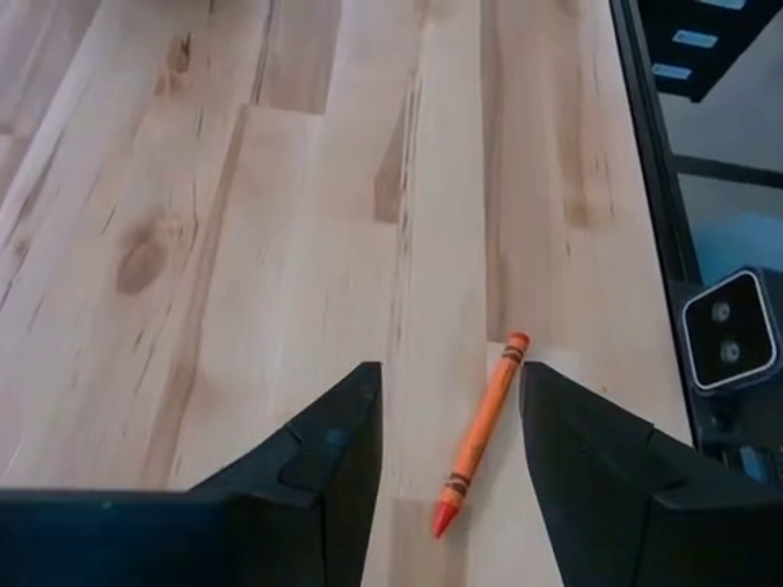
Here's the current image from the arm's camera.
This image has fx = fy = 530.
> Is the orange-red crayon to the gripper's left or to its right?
right
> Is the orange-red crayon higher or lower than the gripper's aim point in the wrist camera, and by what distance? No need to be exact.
7cm down
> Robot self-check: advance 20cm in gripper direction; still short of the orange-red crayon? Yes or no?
no
